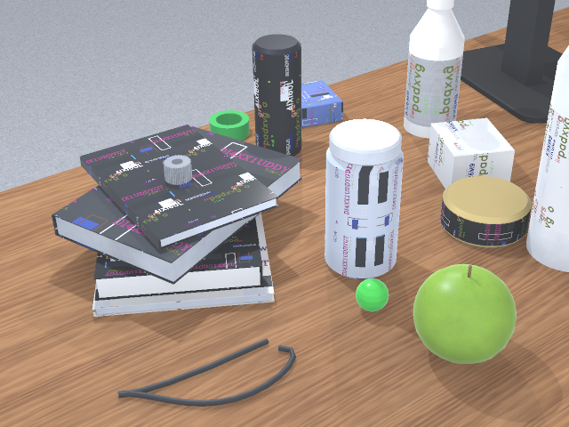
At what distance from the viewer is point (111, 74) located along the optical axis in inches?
111.21

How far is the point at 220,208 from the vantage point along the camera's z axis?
0.74m

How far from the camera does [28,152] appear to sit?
236.6 cm

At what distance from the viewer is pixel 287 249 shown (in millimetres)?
801

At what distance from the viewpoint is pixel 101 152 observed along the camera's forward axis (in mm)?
831

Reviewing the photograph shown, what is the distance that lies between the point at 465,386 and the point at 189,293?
0.817 feet

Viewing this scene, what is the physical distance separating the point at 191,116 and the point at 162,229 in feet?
6.11

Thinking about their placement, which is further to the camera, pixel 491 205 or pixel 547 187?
pixel 491 205

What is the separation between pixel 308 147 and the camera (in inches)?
38.35

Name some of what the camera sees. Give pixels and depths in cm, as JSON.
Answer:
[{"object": "bottle", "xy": [433, 69], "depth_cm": 94.1}]

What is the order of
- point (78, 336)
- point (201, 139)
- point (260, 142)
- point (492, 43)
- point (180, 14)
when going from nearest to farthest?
point (78, 336) → point (201, 139) → point (260, 142) → point (492, 43) → point (180, 14)

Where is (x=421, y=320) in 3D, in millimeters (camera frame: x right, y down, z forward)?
(107, 83, 644)

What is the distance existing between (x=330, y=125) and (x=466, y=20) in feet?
7.79

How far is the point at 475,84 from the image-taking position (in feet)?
3.59

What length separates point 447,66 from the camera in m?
0.94

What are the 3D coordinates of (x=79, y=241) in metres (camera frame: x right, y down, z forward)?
(-0.187, 0.026, 0.756)

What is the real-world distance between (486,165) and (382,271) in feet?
0.63

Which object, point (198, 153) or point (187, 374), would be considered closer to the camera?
point (187, 374)
